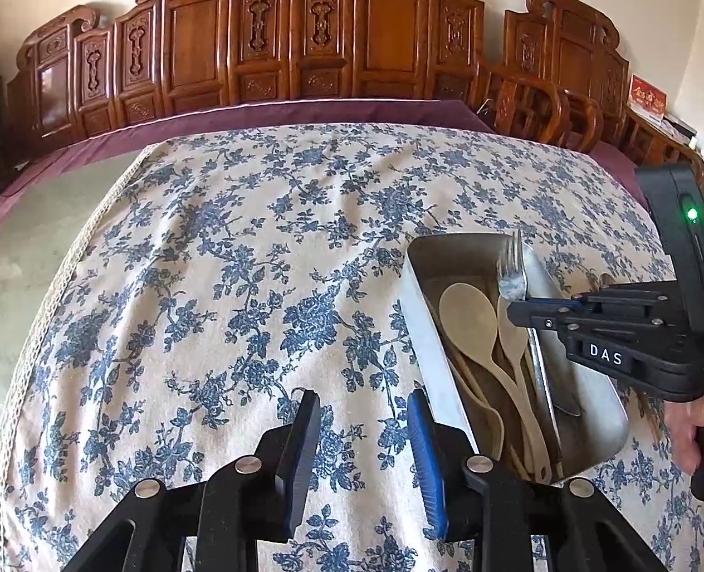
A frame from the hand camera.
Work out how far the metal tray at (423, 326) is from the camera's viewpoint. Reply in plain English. The metal tray at (423, 326) sits about 23.4 cm away.
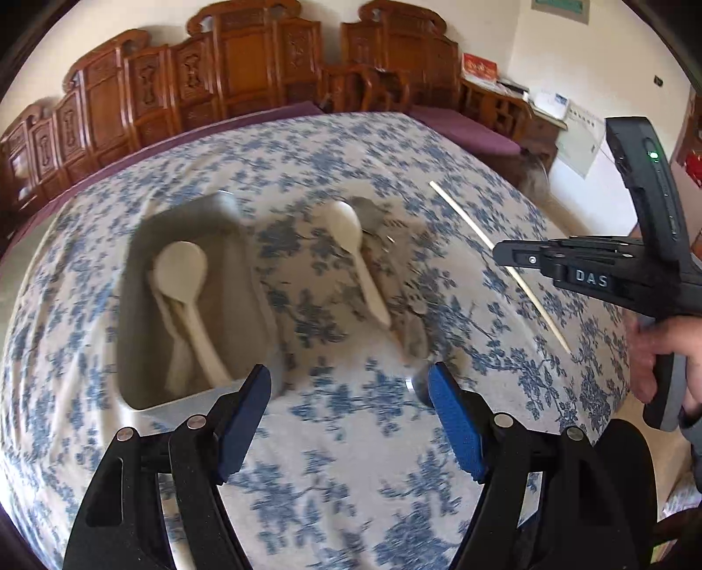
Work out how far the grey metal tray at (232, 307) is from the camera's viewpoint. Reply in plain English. The grey metal tray at (232, 307) sits about 22.7 cm away.
